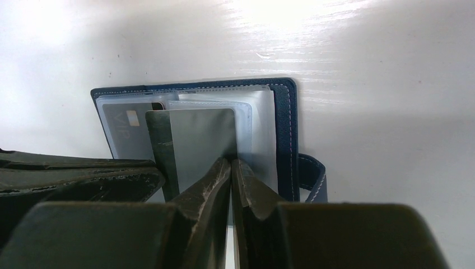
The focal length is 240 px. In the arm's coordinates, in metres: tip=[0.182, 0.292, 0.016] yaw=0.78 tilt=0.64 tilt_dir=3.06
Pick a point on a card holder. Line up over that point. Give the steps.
Card holder: at (306, 172)
Going straight down, the gripper lands at: (231, 163)
Offset right in the image: about 0.044 m
Offset up in the image: about 0.003 m
Image right, in the arm's axes = (cos(yaw), sin(yaw)) = (cos(0.78), sin(0.78)) = (0.711, 0.703)
Image up, in the arm's axes = (-sin(yaw), cos(yaw)) = (-0.703, 0.711)
Move = offset right * image right + offset up * image up = 0.044 * (0.711, 0.703) + 0.003 * (-0.703, 0.711) = (0.029, 0.033) m
New position = tip + move = (0.182, 0.292) + (0.029, 0.033) = (0.211, 0.325) m
Length of the move = sqrt(0.029^2 + 0.033^2) = 0.044 m
Lined up already (within 0.02 m)? 0.044 >= 0.02, so no
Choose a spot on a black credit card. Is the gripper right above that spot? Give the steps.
Black credit card: at (127, 135)
Going straight down, the gripper lands at: (231, 163)
Offset right in the image: about -0.082 m
Offset up in the image: about 0.004 m
Image right, in the arm's axes = (cos(yaw), sin(yaw)) = (cos(0.78), sin(0.78)) = (0.711, 0.703)
Image up, in the arm's axes = (-sin(yaw), cos(yaw)) = (-0.703, 0.711)
Move = offset right * image right + offset up * image up = -0.082 * (0.711, 0.703) + 0.004 * (-0.703, 0.711) = (-0.061, -0.055) m
New position = tip + move = (0.182, 0.292) + (-0.061, -0.055) = (0.121, 0.237) m
Length of the move = sqrt((-0.061)^2 + (-0.055)^2) = 0.082 m
Lined up (within 0.02 m)? 0.082 >= 0.02, so no
